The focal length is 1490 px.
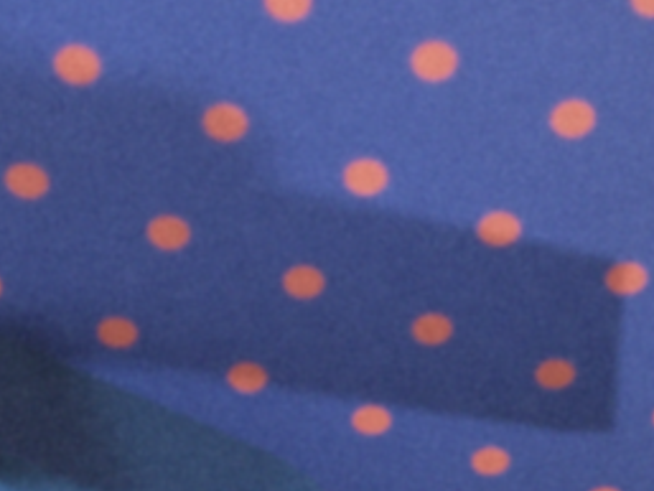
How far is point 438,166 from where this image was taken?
124 millimetres

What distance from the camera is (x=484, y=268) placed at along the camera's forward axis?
131 mm

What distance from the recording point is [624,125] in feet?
0.397

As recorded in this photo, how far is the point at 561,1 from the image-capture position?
114 millimetres

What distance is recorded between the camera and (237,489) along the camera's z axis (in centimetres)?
14.0
